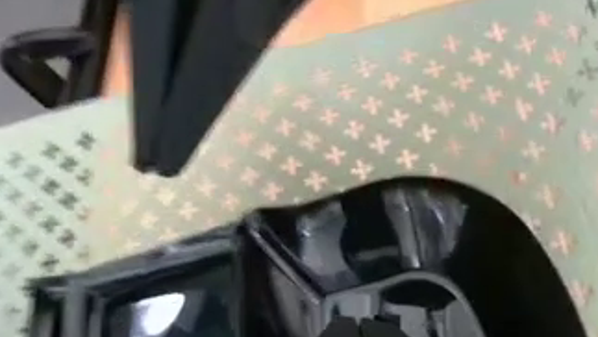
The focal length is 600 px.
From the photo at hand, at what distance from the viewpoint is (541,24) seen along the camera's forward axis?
0.216 meters

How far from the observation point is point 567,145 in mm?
198

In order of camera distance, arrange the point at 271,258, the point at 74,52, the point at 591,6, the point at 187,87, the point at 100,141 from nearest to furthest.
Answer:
the point at 187,87, the point at 271,258, the point at 591,6, the point at 100,141, the point at 74,52

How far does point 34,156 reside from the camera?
254 millimetres

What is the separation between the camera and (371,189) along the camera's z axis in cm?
18.4

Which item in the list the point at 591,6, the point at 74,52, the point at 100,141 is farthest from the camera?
the point at 74,52

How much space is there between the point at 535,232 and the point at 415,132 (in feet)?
0.174

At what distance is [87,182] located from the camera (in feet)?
0.794

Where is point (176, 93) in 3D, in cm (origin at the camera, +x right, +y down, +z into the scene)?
(-2.8, -1.7, 13.9)

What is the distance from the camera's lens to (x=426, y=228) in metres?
0.179

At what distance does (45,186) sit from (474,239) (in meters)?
0.172

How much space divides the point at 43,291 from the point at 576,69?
0.194 metres

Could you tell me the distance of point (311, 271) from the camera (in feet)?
0.603

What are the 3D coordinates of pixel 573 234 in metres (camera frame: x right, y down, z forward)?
(0.085, 0.021, 0.184)

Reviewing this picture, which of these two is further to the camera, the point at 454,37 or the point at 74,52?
the point at 74,52

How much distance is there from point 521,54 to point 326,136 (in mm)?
73

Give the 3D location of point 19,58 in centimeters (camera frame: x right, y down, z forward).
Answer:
(-20.9, -8.1, 46.0)

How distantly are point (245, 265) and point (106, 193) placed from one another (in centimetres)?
8.8

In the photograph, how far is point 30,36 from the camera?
1.479 ft

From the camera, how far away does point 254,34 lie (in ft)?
0.442

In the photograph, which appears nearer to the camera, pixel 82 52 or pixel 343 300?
pixel 343 300

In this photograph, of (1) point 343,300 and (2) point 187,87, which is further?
(1) point 343,300

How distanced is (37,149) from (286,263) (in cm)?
13.6
